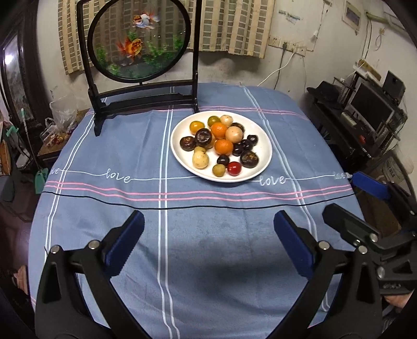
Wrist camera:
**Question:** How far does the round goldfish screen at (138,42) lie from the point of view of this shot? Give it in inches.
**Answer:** approximately 12.3in

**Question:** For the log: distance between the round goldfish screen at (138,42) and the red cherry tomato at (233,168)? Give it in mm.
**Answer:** approximately 427mm

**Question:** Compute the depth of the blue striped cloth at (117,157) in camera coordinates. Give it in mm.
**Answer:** approximately 372mm

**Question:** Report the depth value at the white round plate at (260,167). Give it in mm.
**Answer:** approximately 356mm

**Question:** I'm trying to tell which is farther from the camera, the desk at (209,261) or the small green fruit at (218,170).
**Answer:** the small green fruit

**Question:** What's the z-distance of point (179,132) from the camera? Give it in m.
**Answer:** approximately 0.413m

